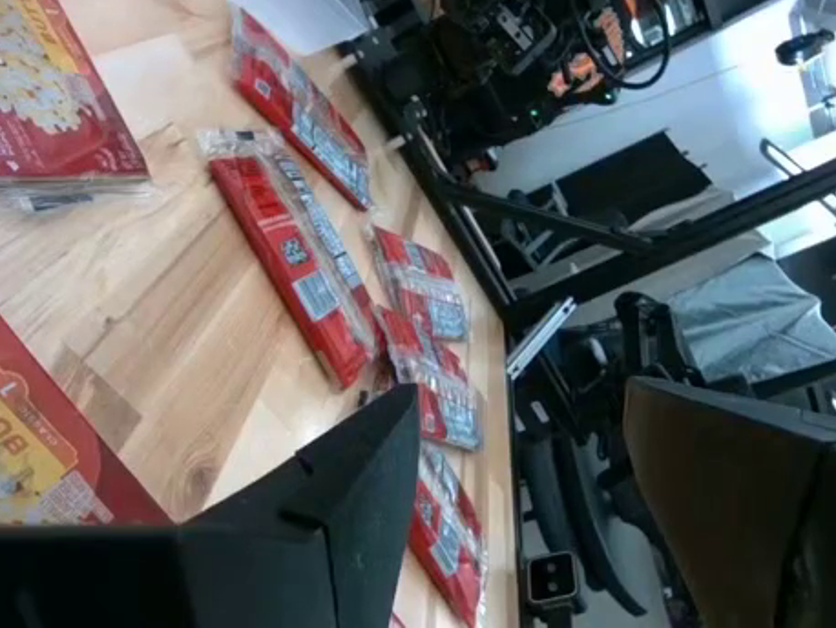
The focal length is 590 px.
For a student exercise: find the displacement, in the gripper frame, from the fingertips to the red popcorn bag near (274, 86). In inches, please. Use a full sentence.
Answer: Seen from the gripper's frame, the fingertips reach the red popcorn bag near (274, 86) by moving 6.5 inches left, 2.4 inches up and 16.0 inches forward.
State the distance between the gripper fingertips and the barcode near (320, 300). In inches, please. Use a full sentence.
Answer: Right now, the barcode near (320, 300) is 12.0 inches from the gripper tips.
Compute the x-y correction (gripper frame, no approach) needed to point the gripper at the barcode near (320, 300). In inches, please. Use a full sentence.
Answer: The sideways and vertical offset from the gripper's axis to the barcode near (320, 300) is 4.3 inches left and 3.0 inches down.
